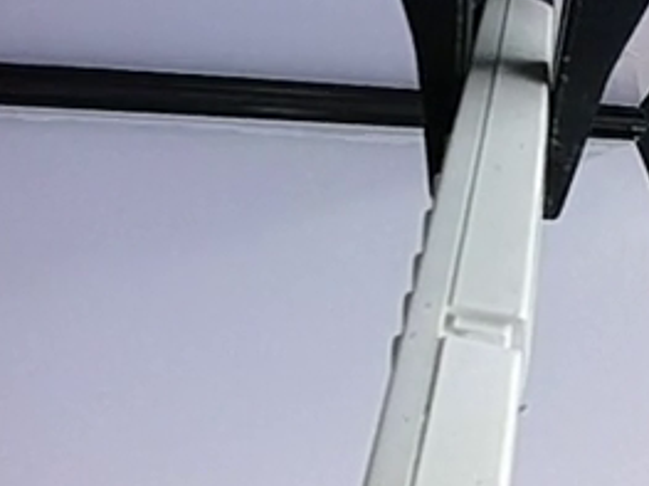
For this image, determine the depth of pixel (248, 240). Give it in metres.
It's 0.761 m away.

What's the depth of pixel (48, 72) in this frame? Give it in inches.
It's roughly 30.3 in from the lens.

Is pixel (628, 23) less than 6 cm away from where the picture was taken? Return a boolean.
False

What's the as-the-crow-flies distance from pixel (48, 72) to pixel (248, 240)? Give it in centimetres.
~25.1 cm

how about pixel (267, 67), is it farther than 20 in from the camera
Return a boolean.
True

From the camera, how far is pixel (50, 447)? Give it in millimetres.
About 621 mm from the camera.

